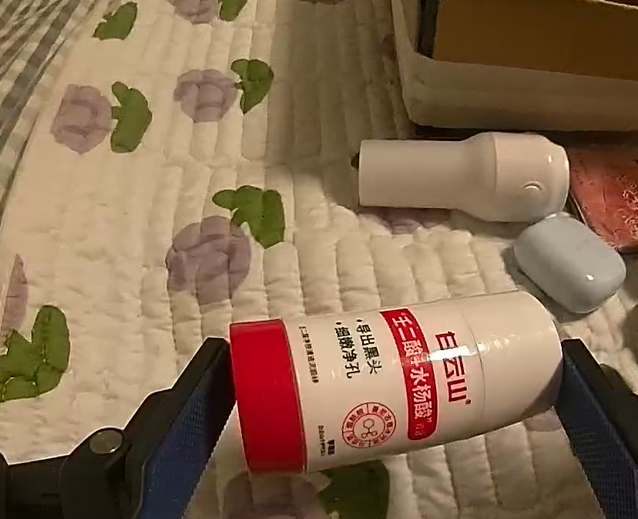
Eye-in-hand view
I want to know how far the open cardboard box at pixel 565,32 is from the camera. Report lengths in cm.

16.6

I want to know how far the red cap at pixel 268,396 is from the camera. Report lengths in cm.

9.0

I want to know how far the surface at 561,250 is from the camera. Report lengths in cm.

18.1

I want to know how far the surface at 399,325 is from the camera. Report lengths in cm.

10.0

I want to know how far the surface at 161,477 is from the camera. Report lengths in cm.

7.3

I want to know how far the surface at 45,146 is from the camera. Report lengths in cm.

19.5

